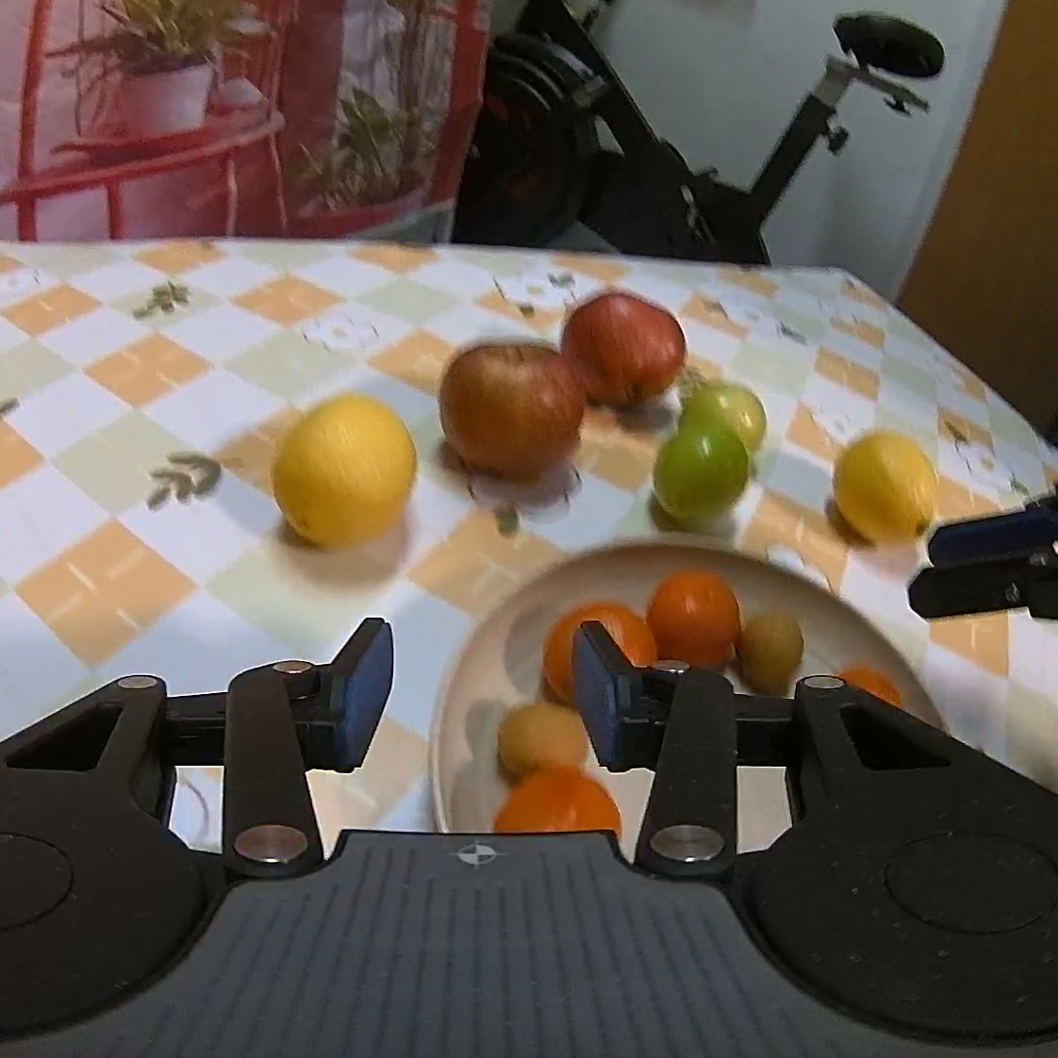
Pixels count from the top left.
(1) A person stands across from the camera looking straight at it. To that person, is the lemon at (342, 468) on the left or right side of the green fruit at (704, 464)?
Solution: right
(2) Pulling a string tight with the green fruit at (704, 464) as the anchor and the lemon as the far end, which way does it stretch in the image, right or left?
Solution: left
